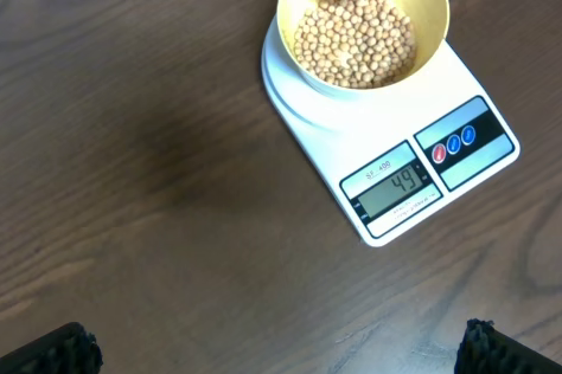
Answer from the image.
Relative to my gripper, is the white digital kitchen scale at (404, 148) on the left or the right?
right
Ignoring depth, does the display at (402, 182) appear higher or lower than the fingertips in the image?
higher
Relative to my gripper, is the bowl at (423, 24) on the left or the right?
right
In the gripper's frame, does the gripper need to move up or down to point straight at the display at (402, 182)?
down
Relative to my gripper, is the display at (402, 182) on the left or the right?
right
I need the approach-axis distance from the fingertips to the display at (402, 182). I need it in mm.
220 millimetres
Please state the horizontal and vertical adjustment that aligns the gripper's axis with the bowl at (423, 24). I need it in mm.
109 millimetres right and 74 millimetres up
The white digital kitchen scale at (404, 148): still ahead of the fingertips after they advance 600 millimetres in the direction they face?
nope
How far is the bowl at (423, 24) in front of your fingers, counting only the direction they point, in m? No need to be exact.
0.25 metres
